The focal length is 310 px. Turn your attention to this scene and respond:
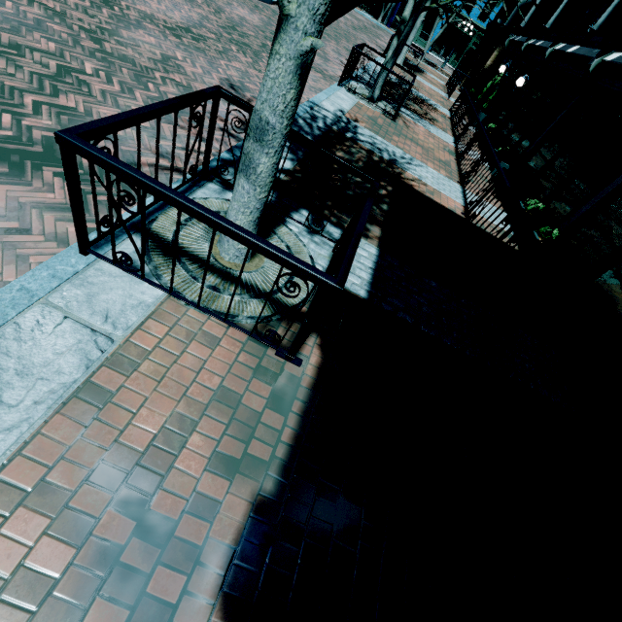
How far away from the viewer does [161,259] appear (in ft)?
9.66

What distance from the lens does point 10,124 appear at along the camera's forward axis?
135 inches

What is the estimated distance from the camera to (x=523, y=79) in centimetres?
1288

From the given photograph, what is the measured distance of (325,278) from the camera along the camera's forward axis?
2078mm

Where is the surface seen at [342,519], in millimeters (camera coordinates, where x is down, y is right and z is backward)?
(1495, 227, -2230)

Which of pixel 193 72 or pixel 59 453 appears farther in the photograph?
pixel 193 72

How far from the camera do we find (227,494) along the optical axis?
6.70 ft

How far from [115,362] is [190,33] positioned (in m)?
9.05

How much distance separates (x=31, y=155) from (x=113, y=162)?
2.30 m

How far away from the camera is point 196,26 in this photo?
8.13 meters

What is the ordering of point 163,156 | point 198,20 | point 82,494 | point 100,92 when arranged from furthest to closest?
1. point 198,20
2. point 100,92
3. point 163,156
4. point 82,494

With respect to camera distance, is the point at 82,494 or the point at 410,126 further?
the point at 410,126

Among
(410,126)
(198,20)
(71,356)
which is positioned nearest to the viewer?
(71,356)

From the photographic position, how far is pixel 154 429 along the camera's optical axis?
2.10 metres

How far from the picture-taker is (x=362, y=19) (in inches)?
1134

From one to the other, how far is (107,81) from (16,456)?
18.0ft

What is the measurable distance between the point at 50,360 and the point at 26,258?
112 cm

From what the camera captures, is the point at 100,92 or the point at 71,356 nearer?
the point at 71,356

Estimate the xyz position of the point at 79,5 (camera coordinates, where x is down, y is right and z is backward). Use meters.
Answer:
(-5.94, -4.51, -6.05)

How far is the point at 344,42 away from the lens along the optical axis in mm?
16359

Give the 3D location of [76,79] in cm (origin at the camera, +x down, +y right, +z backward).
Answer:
(-334, -338, -448)

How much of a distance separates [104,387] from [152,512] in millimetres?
876

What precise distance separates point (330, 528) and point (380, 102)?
1214 cm
